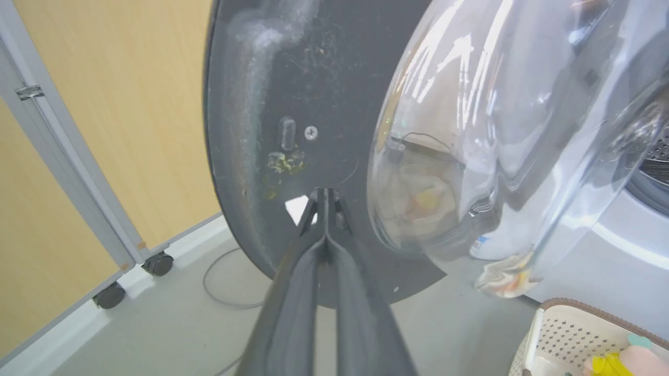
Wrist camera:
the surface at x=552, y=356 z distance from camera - 451 millimeters
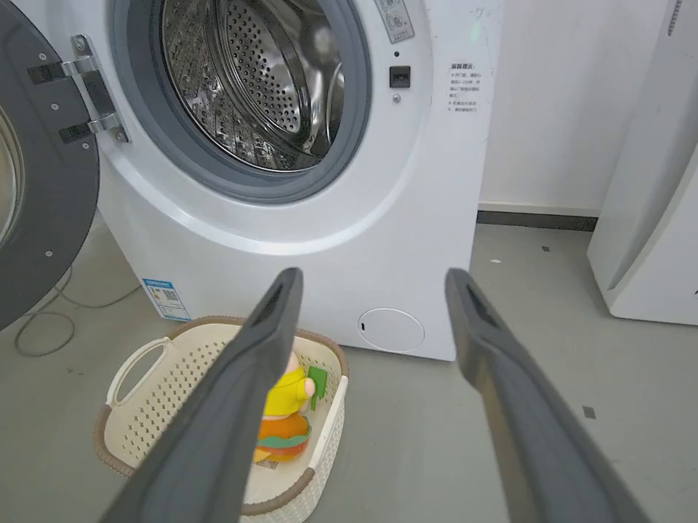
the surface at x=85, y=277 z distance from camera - 987 millimeters
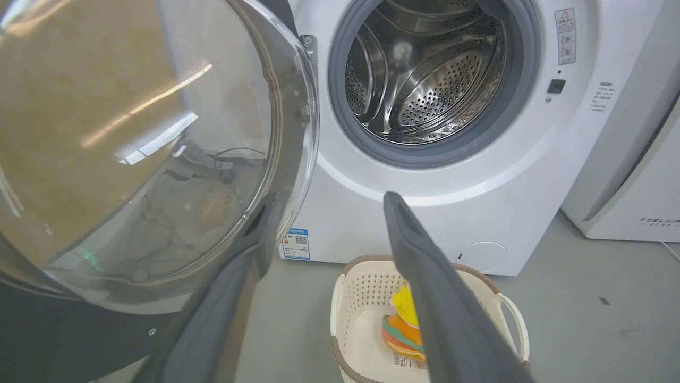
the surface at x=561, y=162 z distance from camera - 454 millimeters
